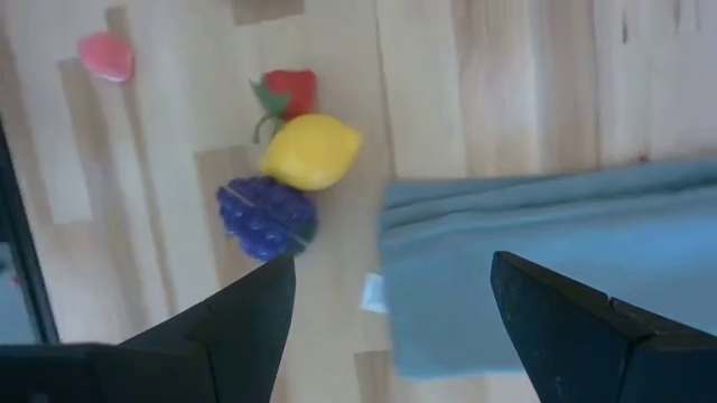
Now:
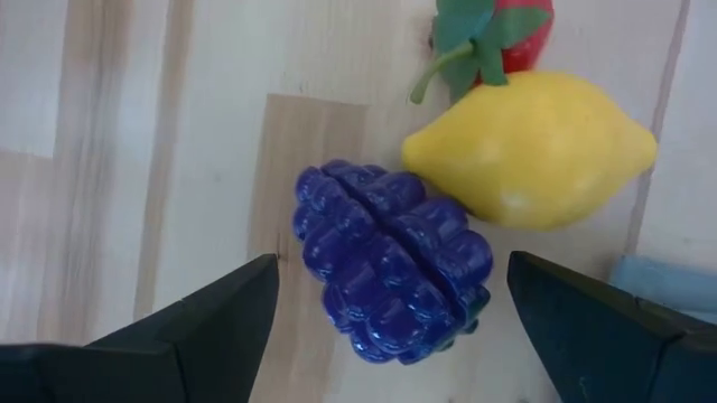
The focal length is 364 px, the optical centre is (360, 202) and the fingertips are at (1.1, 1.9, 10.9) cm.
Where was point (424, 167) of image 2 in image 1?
[270, 173]
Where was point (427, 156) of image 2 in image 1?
[268, 168]
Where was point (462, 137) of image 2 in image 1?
[276, 156]
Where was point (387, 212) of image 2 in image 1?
[254, 199]
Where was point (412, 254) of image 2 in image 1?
[265, 215]
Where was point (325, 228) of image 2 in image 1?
[232, 215]
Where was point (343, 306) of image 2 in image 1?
[245, 243]
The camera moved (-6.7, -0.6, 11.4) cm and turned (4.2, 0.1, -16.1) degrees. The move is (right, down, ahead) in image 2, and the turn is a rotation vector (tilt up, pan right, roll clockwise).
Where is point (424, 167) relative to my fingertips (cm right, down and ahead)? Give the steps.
In image 1: (270, 173)
Lens distortion: small
Corrected for the turn = (270, 173) rotated by (-4.2, -0.1, 16.1) degrees = (278, 176)
Parallax in x = 278 - 424 = -146 px
Pixels from centre = 278 - 360 = -82 px
Depth = (focal length * move right - pixels from centre * move ahead) / parallax = (364 * (-6.7) - (-82) * 11.4) / (-146) = (-2438.8 - (-934.8)) / (-146) = -1504 / (-146) = 10.3 cm
Right of the camera = (x - centre x) * depth / focal length = (424 - 360) * 10.3 / 364 = 1.8 cm
Down from the camera = (y - centre y) * depth / focal length = (167 - 202) * 10.3 / 364 = -1.0 cm
From the fingertips = (right, down, depth) - fingertips = (1.8, -1.0, 10.3) - (1.1, 1.9, 10.9) = (0.7, -2.9, -0.6) cm
Is that point where the fingertips would close? no
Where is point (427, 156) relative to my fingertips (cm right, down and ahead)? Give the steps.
In image 1: (268, 168)
Lens distortion: small
Corrected for the turn = (268, 168) rotated by (-4.2, -0.1, 16.1) degrees = (277, 170)
Parallax in x = 277 - 427 = -150 px
Pixels from centre = 277 - 360 = -83 px
Depth = (focal length * move right - pixels from centre * move ahead) / parallax = (364 * (-6.7) - (-83) * 11.4) / (-150) = (-2438.8 - (-946.2)) / (-150) = -1492.6 / (-150) = 10.0 cm
Right of the camera = (x - centre x) * depth / focal length = (427 - 360) * 10.0 / 364 = 1.8 cm
Down from the camera = (y - centre y) * depth / focal length = (156 - 202) * 10.0 / 364 = -1.3 cm
From the fingertips = (right, down, depth) - fingertips = (1.8, -1.3, 10.0) - (1.1, 1.9, 10.9) = (0.7, -3.2, -0.9) cm
Is that point where the fingertips would close? no
